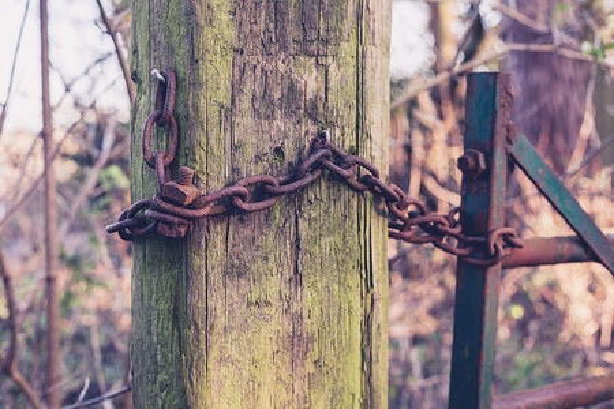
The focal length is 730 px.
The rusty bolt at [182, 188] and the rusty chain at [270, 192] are 0.069 meters apart.
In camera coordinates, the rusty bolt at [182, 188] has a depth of 0.535 meters.
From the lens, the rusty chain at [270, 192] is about 0.561 meters away.
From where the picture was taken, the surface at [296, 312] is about 0.583 meters away.
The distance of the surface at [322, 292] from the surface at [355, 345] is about 0.057 meters.
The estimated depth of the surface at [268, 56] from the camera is 0.570 meters.
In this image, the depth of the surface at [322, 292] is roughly 0.592 meters.
